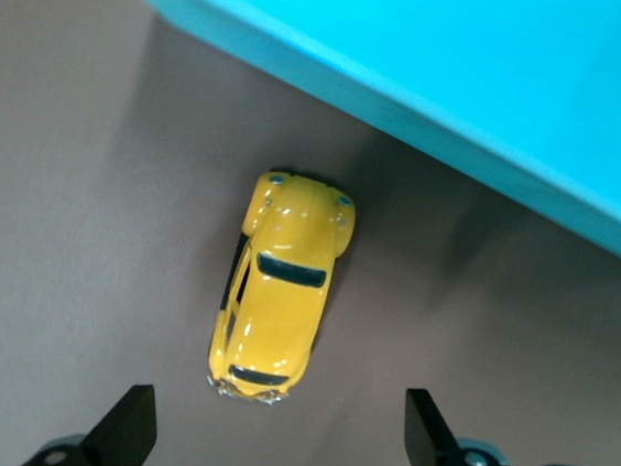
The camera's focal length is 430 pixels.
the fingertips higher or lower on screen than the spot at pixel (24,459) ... Higher.
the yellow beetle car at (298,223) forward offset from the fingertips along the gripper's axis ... 2.6 cm.
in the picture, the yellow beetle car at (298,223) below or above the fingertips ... Above.
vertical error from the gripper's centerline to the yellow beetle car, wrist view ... 6.5 cm up.
